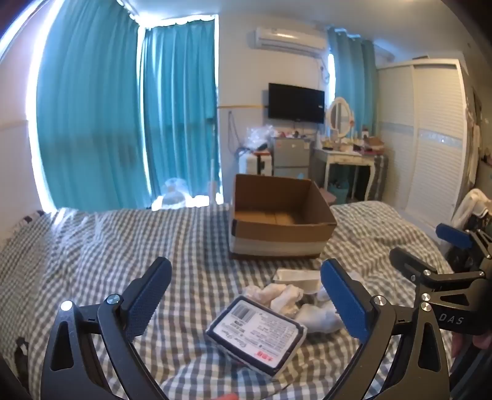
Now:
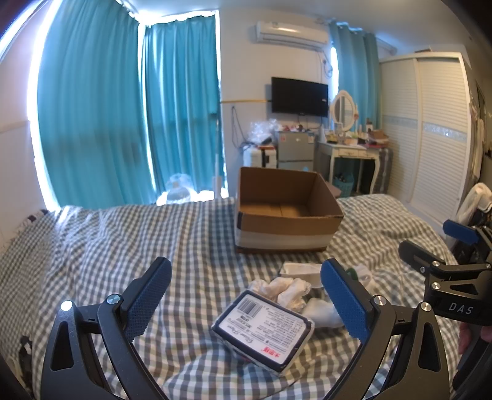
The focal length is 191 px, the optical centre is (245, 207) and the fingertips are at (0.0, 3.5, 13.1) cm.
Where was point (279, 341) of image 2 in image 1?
[272, 345]
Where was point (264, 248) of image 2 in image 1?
[258, 254]
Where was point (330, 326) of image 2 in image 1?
[322, 331]
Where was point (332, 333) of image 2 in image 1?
[324, 338]
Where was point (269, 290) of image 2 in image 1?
[262, 296]
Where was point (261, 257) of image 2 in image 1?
[255, 263]
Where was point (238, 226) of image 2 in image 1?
[233, 233]
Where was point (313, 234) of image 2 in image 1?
[307, 241]
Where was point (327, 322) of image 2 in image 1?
[319, 328]
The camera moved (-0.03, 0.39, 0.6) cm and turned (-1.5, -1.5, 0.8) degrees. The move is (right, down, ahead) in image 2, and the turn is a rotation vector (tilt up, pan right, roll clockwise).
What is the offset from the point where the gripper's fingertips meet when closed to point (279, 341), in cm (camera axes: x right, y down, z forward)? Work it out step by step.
Match in image 1: (272, 345)
Lens distortion: too large to triangulate
Depth by eye ≈ 18.3 cm
Right of the camera ≈ 4.1 cm
Down from the camera ≈ 15.9 cm
From the fingertips = (right, down, depth) - fingertips = (4.1, 15.9, 18.3) - (0.0, 3.5, 13.1) = (4.1, 12.4, 5.2) cm
Is that point where the fingertips would close? no
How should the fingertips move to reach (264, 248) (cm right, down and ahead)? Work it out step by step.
Match in image 1: (258, 254)
Lens distortion: small
Without the rotation = (258, 254) rotated by (1.5, 1.5, -0.8) degrees = (264, 249)
Shift in y = 249 - 248 = 1 px, too small to triangulate
Depth by eye ≈ 38.0 cm
Right of the camera ≈ 4.0 cm
Down from the camera ≈ 8.3 cm
From the fingertips = (right, down, depth) - fingertips = (4.0, 8.3, 38.0) - (0.0, 3.5, 13.1) = (4.0, 4.8, 24.9) cm
Is that point where the fingertips would close? no
